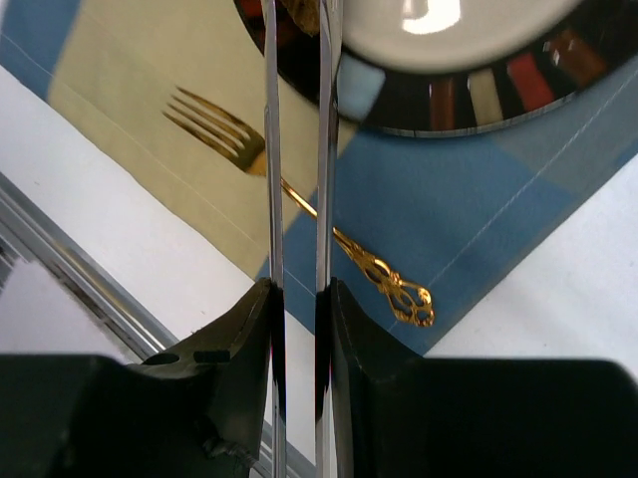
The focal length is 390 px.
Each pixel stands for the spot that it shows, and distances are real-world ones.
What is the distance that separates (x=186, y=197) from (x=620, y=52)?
24.9cm

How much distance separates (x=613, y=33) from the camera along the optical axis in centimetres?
16.4

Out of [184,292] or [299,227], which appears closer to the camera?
[299,227]

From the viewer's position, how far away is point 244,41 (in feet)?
0.758

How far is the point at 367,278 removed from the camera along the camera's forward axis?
0.802 feet

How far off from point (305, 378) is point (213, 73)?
21.3 cm

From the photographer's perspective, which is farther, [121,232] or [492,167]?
[121,232]

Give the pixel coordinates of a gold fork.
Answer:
(214, 129)

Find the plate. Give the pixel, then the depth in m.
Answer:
(429, 100), 0.195 m

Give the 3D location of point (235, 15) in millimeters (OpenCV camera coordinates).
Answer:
(-49, -136, 229)

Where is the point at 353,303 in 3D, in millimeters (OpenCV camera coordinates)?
(10, 17, 117)

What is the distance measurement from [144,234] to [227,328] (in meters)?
0.226

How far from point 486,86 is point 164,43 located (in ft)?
0.645

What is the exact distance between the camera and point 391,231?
0.761ft

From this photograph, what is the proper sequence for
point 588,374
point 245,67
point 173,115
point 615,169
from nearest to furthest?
point 588,374 → point 615,169 → point 245,67 → point 173,115

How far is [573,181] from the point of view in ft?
0.645

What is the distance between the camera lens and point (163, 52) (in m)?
0.249

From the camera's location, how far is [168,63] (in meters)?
0.250

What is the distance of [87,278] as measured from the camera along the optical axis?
1.054 feet
